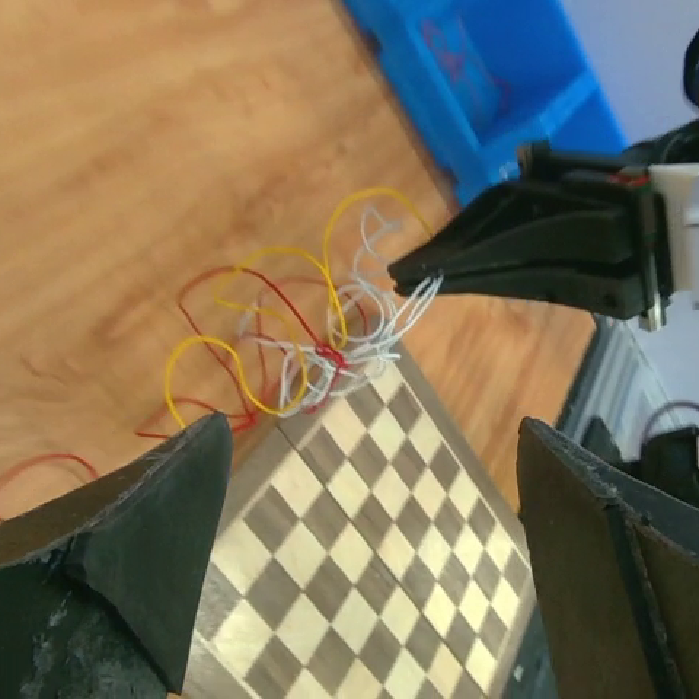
For alignment with the chessboard seen at 367,603, what lateral step should the arm take?
The lateral shift required before the jaws line up with the chessboard seen at 367,603 is 0.5 centimeters to the left.
Compute the depth of the chessboard seen at 367,603 in camera coordinates.
In camera coordinates, the chessboard seen at 367,603 has a depth of 41.7 centimeters.
